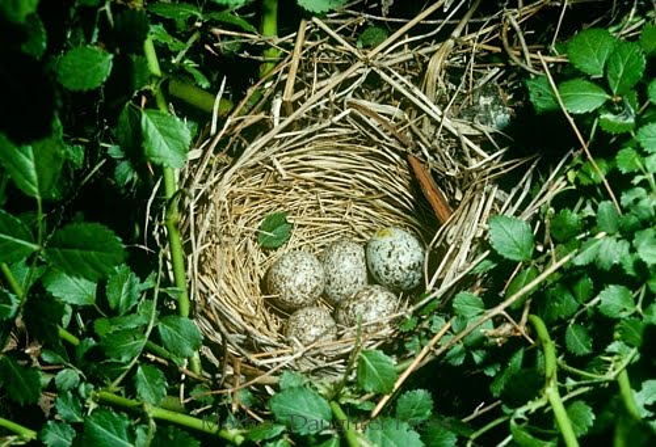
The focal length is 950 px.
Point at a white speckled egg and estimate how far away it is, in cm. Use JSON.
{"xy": [344, 269], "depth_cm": 31.1}
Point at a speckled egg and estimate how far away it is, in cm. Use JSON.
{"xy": [395, 258], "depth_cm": 29.8}
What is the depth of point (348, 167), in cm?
29.7
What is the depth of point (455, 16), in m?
0.274
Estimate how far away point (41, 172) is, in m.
0.199
